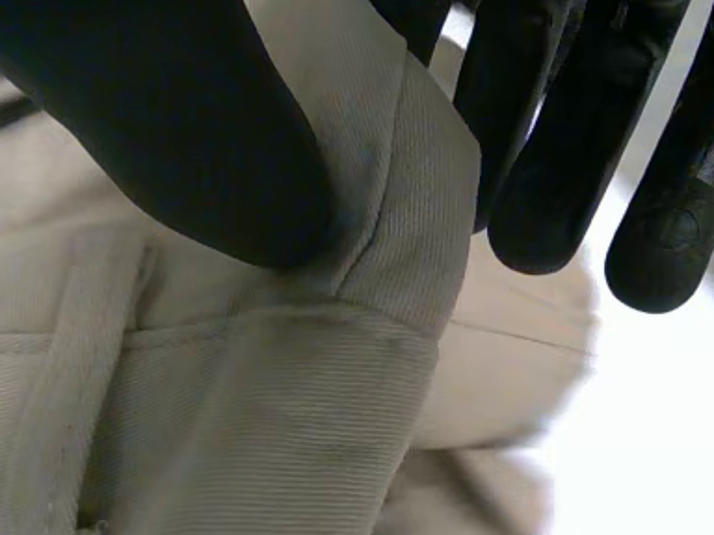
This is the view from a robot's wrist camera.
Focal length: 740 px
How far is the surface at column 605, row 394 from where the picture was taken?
Maybe 468 millimetres.
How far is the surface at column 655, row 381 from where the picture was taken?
Maybe 515 millimetres.
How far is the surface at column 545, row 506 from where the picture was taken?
Maybe 366 millimetres.
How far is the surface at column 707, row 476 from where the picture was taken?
Maybe 460 millimetres.
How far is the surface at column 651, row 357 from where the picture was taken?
Maybe 539 millimetres.
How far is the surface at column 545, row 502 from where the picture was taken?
Maybe 369 millimetres.
